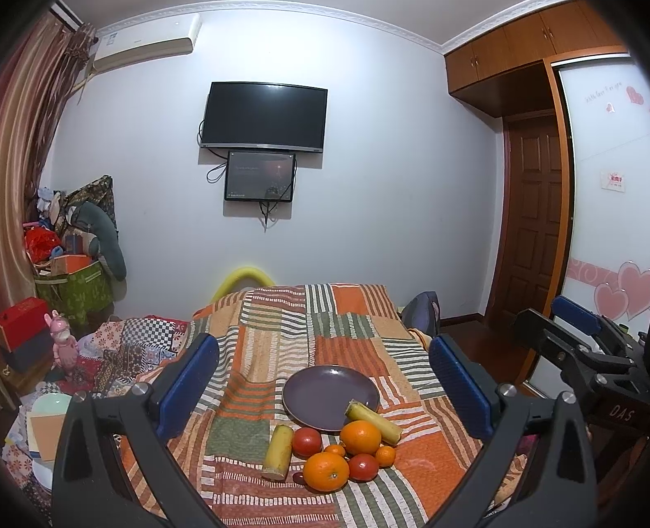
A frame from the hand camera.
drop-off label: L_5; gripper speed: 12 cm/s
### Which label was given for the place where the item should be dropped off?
The drop-off label is L_5.

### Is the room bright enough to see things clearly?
Yes, the room is well lit and most things are easy to make out.

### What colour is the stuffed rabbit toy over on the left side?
Pink

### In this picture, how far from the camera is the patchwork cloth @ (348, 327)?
75 centimeters.

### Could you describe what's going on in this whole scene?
A robot's gripper arms reach over a surface covered with a striped patchwork cloth, where a dark plate sits beside some round fruit and vegetables. Behind it is a room with a screen mounted on a pale wall, a curtain and piled belongings on the left, and a brown door on the right.

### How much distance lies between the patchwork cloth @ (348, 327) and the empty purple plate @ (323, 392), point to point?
29 centimeters.

